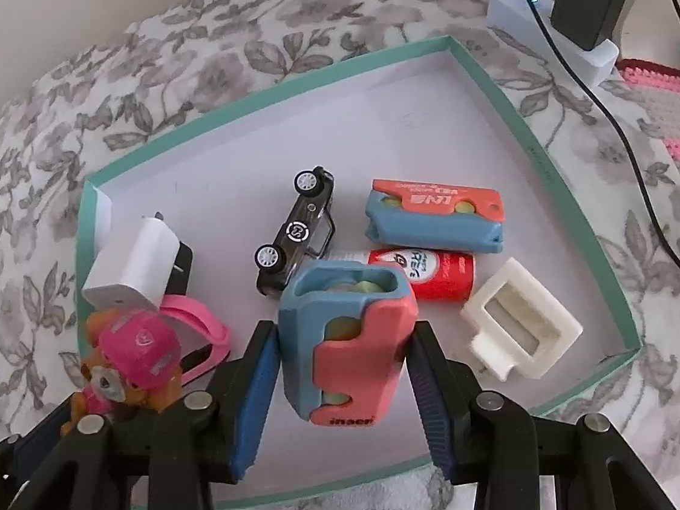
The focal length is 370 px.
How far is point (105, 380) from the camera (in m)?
0.12
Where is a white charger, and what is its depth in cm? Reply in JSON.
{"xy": [128, 274], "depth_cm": 14.6}
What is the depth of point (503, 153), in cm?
21.4
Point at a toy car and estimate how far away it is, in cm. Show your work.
Pixel: (310, 225)
Opposite edges: (282, 225), (327, 249)
Size in pixels = √((327 − 282)² + (249 − 225)²) = 51 px
True size ≈ 2.5 cm
Distance from the camera = focal length × true size ÷ size in pixels = 370 × 2.5 ÷ 51 = 18.1 cm
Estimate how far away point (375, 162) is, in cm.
22.6
